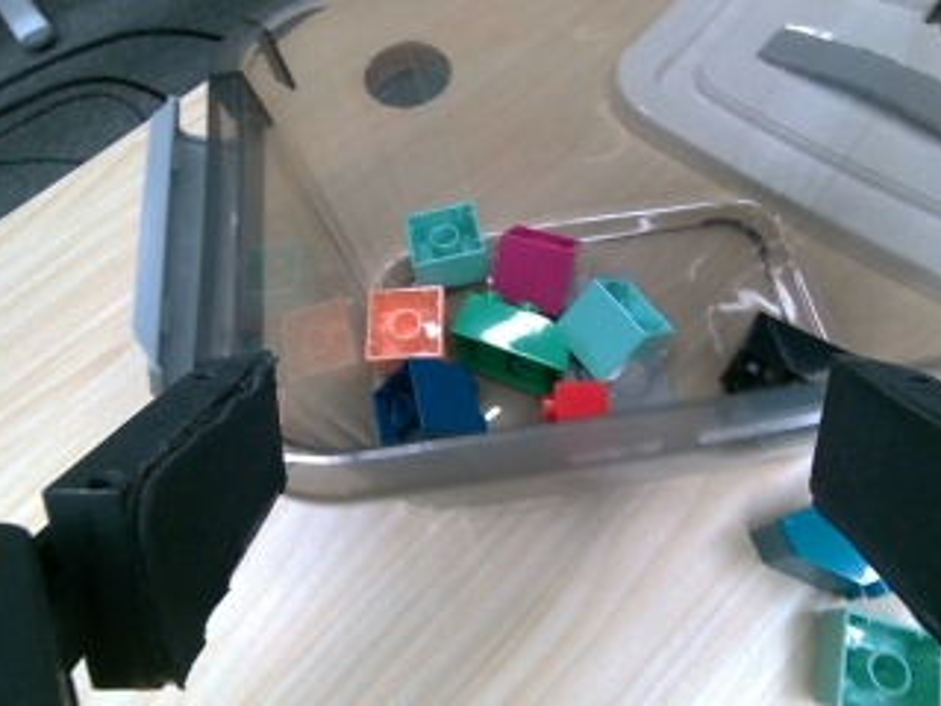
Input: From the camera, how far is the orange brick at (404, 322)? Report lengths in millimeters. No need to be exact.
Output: 268 millimetres
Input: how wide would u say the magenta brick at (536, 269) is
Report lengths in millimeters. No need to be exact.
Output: 33 millimetres
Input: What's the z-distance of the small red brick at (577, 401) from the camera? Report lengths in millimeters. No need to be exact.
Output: 236 millimetres
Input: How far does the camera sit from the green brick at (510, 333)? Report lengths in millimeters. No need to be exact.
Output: 252 millimetres
